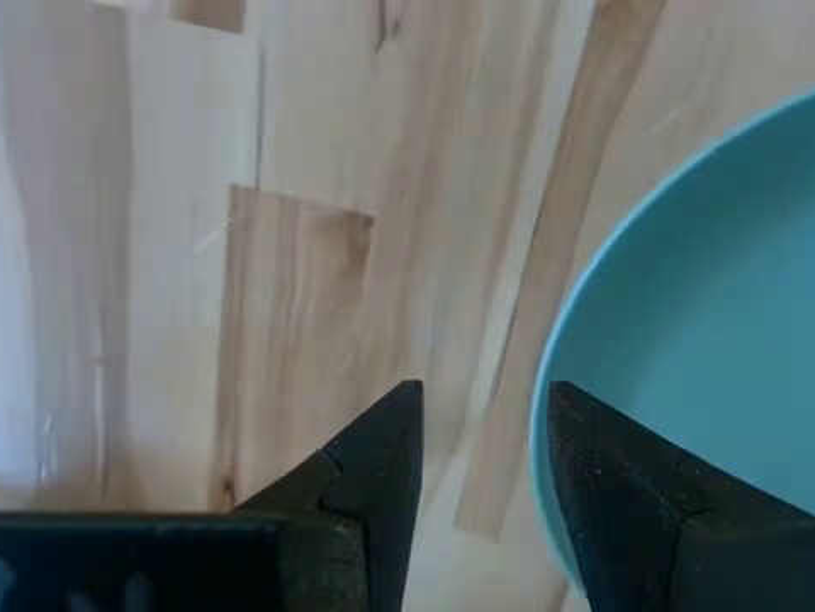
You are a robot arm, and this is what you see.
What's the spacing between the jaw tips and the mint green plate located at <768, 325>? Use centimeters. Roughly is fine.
Approx. 9 cm.
